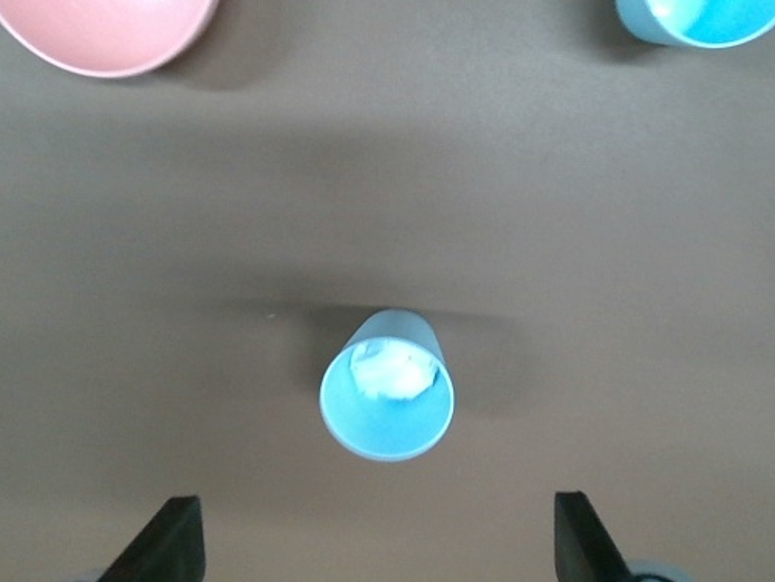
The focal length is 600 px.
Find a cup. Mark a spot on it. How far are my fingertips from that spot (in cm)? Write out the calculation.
Where the fingertips would meet: pixel (380, 500), depth ≈ 16.4 cm
Cup: pixel (387, 389), depth ≈ 40.7 cm
Forward = object depth - fingertip depth = 40.7 - 16.4 = 24.3 cm
Right of the fingertips ≈ -1.1 cm
Down from the fingertips ≈ 1.3 cm
Total distance = sqrt(forward^2 + right^2 + down^2) = sqrt(24.3^2 + (-1.1)^2 + 1.3^2) = 24.4 cm
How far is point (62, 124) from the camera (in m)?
0.385
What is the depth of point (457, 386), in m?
0.428
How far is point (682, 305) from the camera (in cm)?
40.5
